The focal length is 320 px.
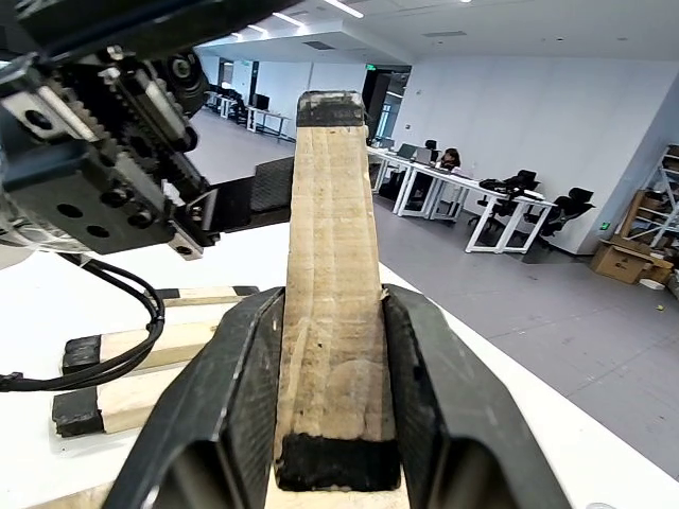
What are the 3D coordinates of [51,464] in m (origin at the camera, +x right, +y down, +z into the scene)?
(-0.184, 0.123, 0.206)

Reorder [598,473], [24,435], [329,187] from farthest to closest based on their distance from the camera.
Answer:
[598,473]
[24,435]
[329,187]

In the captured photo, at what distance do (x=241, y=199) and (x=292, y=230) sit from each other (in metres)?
0.037

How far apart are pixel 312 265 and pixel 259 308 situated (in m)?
0.027

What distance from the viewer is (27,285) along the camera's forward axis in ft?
1.160

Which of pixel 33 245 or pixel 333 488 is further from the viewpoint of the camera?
pixel 33 245

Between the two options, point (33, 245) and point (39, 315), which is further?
point (39, 315)

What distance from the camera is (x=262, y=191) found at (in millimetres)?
130

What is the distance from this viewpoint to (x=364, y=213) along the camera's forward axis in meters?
0.113

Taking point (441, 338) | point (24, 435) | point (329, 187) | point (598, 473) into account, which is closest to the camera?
point (441, 338)

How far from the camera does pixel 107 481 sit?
0.670ft

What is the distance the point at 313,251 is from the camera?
10.6cm

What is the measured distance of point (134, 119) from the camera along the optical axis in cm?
11.0

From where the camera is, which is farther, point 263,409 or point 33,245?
point 33,245

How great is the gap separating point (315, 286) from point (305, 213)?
3.0 cm

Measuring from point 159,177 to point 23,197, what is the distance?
4.2cm

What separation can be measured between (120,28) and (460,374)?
0.111 meters

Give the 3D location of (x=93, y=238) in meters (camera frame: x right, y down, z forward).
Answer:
(-0.082, -0.013, 0.110)

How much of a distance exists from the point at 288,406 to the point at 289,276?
0.126 ft

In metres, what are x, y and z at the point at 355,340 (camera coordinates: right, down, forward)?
(0.006, 0.018, 0.089)

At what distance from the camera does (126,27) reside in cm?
7.8

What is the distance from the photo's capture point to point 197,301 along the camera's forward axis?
38.9 centimetres

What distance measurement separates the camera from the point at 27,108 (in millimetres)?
82
